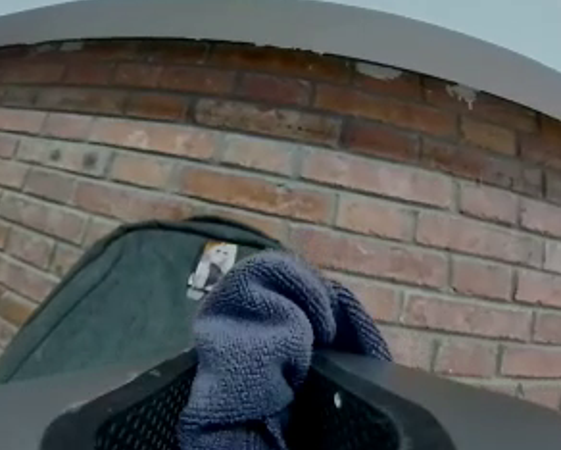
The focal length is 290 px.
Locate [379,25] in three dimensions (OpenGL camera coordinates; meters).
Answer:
(0.132, 0.249, -0.319)

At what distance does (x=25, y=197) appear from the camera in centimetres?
41.8

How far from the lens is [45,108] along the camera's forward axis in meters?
0.441

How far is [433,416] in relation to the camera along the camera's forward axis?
0.205ft

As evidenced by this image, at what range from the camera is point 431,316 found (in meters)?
0.387

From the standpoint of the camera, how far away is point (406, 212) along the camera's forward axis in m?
0.406

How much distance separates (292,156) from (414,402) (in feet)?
1.247

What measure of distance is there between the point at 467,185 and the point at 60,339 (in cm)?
54.4

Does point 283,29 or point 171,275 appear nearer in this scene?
point 171,275

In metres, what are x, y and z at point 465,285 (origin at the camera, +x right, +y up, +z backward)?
(0.269, -0.089, -0.391)

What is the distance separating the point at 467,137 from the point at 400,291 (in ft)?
0.869

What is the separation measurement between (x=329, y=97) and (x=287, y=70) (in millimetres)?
83

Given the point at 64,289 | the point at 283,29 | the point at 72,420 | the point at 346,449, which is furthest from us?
the point at 283,29

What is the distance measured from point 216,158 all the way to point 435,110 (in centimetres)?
35.5

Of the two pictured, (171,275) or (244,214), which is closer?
(171,275)

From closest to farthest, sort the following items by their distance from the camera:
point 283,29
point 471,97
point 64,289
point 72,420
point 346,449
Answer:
1. point 72,420
2. point 346,449
3. point 64,289
4. point 283,29
5. point 471,97

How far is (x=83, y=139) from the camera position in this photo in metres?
0.430

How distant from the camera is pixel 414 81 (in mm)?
431

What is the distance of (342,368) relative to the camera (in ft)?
0.274

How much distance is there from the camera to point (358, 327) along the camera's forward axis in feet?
0.320

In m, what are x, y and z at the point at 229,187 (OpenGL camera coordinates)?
(-0.073, 0.054, -0.415)

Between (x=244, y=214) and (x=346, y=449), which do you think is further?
(x=244, y=214)

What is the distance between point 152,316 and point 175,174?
0.775 ft
